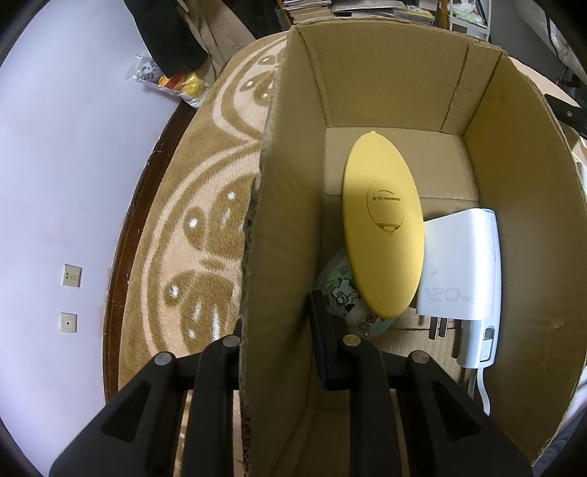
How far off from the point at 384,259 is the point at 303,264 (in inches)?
1.86

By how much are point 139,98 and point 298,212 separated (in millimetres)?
1081

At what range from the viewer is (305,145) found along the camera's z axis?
0.365 feet

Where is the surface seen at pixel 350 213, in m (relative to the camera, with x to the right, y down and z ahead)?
(0.036, -0.016, 0.133)

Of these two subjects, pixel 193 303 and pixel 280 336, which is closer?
pixel 280 336

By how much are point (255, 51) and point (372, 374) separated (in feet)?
1.57

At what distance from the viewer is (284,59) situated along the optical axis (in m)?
0.08

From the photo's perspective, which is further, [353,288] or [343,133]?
[343,133]

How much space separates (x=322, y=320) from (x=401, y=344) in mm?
84

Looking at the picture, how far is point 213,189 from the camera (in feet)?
0.75

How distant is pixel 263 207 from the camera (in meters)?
0.07

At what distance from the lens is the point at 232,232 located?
0.21 m

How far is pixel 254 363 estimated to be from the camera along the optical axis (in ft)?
0.20

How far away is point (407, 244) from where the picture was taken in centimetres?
12.1

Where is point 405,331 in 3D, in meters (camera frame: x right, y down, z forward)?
(0.080, 0.063, 0.133)

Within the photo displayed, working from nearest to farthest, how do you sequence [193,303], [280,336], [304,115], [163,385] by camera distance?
[163,385]
[280,336]
[304,115]
[193,303]

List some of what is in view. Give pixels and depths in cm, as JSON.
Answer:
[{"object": "beige carpet", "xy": [206, 206], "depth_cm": 22.7}]

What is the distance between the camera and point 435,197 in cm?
14.6
